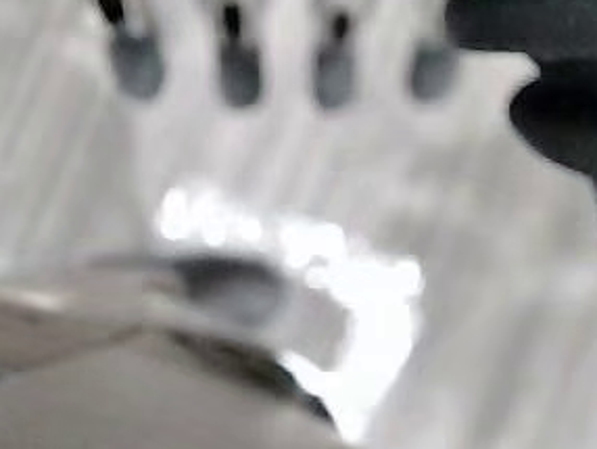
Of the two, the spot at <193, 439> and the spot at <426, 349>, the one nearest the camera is the spot at <193, 439>.
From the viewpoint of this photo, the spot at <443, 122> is 23.7 inches away.
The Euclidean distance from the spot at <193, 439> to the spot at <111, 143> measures 18.5 inches.
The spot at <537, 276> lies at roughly 24.3 inches from the camera.
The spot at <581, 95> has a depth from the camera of 2.7 inches.
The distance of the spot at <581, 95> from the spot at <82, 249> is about 21.7 inches.
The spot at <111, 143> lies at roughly 22.4 inches from the camera.
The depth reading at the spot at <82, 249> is 22.4 inches.
